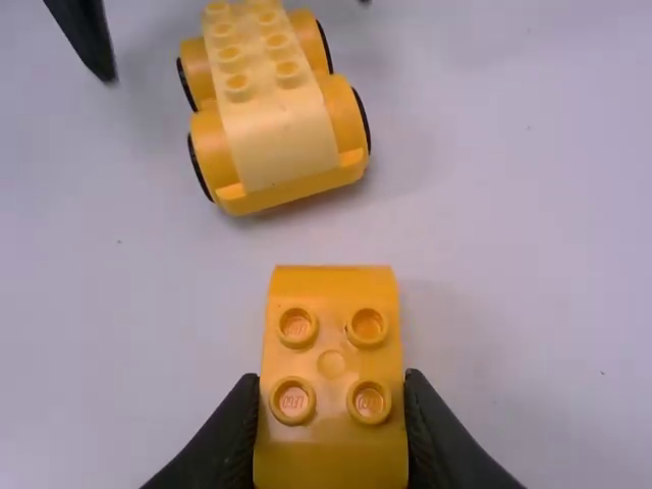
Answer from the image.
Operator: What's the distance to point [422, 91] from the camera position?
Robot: 7.1in
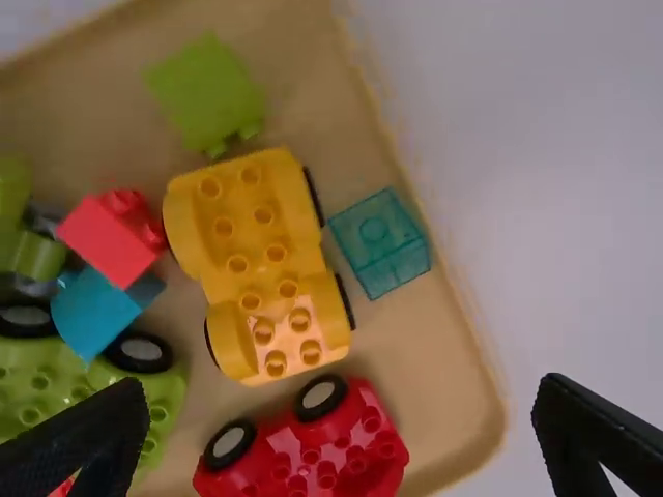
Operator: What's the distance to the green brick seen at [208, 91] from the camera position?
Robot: 6.1in
